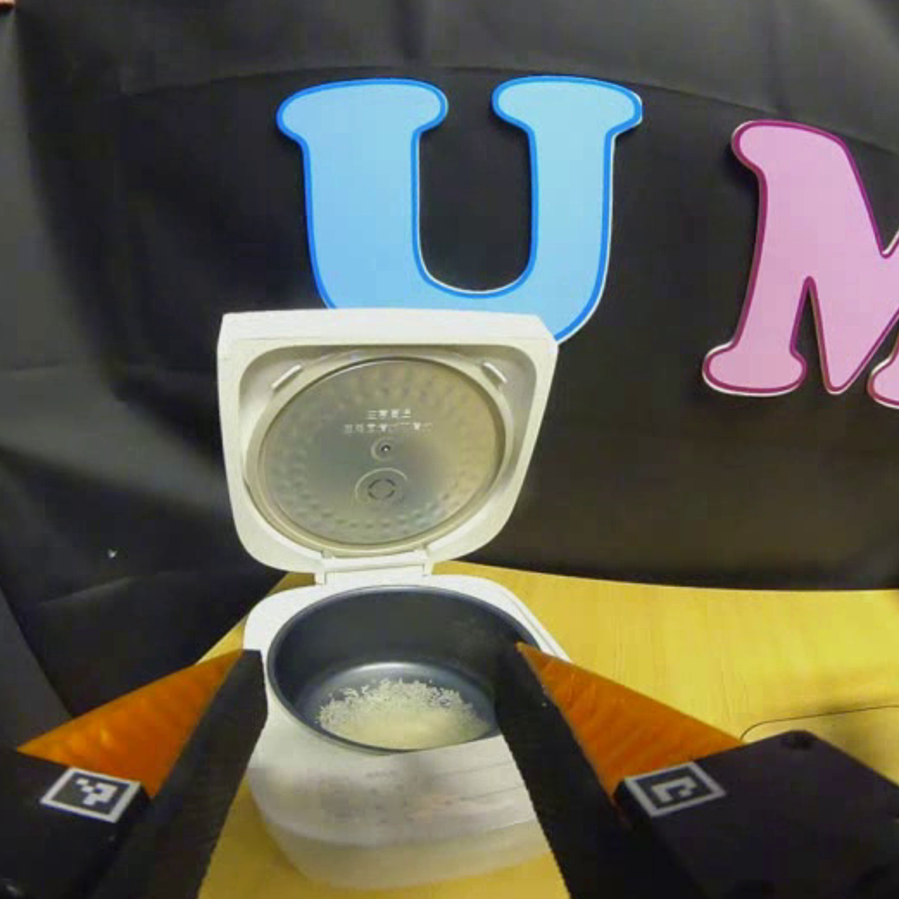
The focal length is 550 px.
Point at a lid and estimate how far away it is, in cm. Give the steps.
Position in the image: (380, 397)
Edge pixels: (225, 444), (534, 444)
Size in the image = 534 - 225 = 309 px
Physical size ~ 22.6 cm
Depth = focal length * physical size / size in the image = 550 * 22.6 / 309 = 40.2 cm
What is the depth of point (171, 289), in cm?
56.6
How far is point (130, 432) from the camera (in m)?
0.669
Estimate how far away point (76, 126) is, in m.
0.494
